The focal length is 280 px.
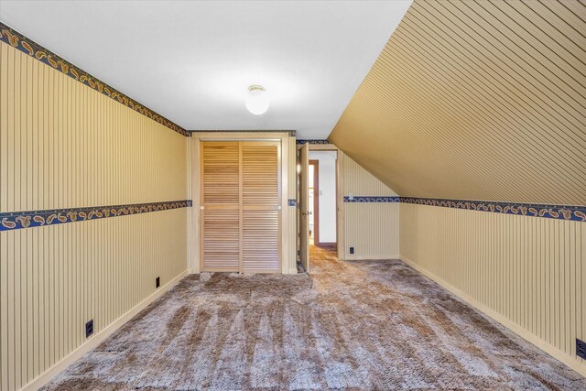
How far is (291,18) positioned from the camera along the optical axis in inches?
57.9

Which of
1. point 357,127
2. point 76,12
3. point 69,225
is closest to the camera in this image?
point 76,12

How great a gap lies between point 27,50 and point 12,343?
1705 millimetres

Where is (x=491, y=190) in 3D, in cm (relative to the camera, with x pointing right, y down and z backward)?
(178, -5, -248)

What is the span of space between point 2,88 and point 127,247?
155 cm

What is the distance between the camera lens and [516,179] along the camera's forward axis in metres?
2.09

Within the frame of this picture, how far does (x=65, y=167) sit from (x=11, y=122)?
43 cm

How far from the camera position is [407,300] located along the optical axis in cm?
300

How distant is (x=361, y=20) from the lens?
1.50 meters

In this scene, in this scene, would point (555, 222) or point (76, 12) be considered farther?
point (555, 222)

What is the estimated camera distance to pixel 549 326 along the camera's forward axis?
204 centimetres

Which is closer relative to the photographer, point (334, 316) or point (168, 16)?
point (168, 16)

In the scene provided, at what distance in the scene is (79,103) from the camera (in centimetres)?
205

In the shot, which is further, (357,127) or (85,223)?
(357,127)

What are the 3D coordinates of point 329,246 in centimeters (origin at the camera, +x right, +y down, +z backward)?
(79, 112, -604)

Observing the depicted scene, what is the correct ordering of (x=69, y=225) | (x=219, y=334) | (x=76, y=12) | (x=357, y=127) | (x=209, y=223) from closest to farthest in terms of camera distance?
(x=76, y=12) → (x=69, y=225) → (x=219, y=334) → (x=357, y=127) → (x=209, y=223)

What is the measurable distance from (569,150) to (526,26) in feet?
2.64

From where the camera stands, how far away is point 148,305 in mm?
2902

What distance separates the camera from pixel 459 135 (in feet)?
7.00

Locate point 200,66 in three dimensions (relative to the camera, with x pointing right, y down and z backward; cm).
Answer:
(-67, -94, -200)

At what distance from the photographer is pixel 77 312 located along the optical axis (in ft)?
6.58

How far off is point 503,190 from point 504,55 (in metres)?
1.41

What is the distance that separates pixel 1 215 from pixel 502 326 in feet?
12.1
